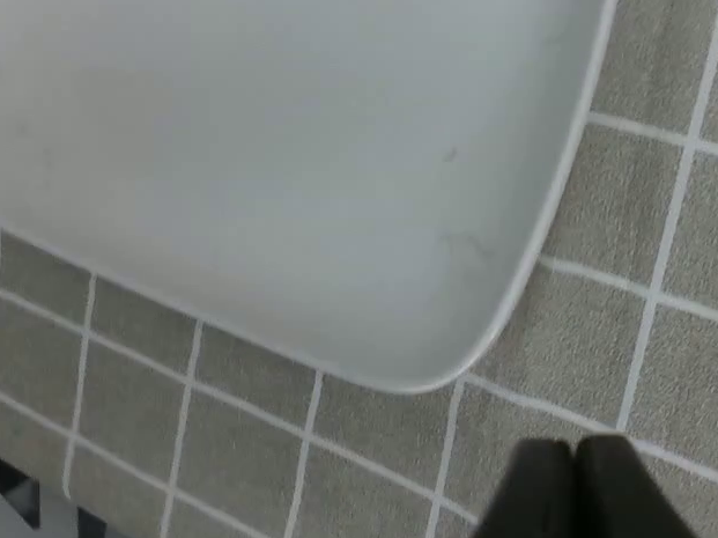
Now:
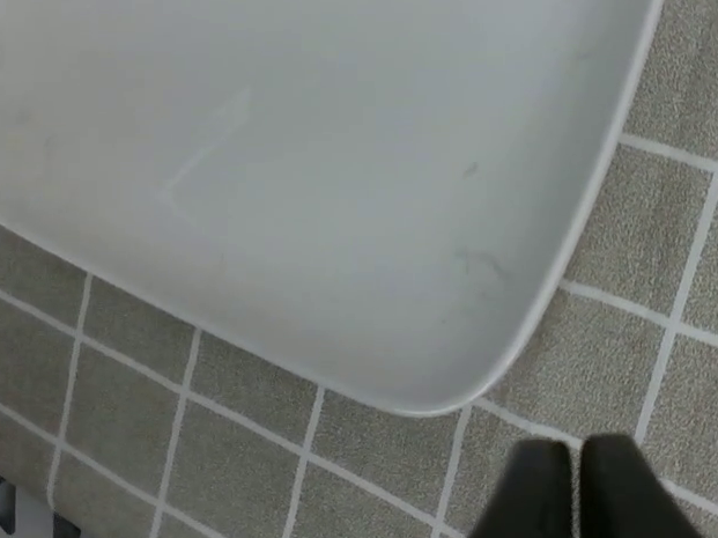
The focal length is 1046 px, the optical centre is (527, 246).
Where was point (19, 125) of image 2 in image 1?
[18, 132]
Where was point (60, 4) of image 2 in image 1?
[51, 12]
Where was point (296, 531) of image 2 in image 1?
[302, 510]
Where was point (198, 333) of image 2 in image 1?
[199, 325]
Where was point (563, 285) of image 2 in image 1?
[543, 261]
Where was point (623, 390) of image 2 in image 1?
[609, 360]
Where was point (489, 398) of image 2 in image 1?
[479, 374]
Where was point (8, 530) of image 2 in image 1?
[34, 525]
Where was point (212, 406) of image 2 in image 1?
[216, 394]
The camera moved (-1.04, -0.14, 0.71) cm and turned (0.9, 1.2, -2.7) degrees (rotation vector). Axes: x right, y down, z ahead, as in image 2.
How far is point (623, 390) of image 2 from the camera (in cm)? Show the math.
In image 1: (609, 360)
Lens distortion: small
Without the rotation = (609, 360) rotated by (-0.9, -1.2, 2.7) degrees = (581, 380)
Parallax in x = 581 − 623 = -42 px
Pixels from centre = 581 − 527 = 54 px
Depth = (focal length × move right − pixels from centre × move ahead) ÷ parallax = (1046 × (-1.04) − 54 × 0.71) ÷ (-42) = (-1087.84 − 38.34) ÷ (-42) = -1126.18 ÷ (-42) = 26.8 cm
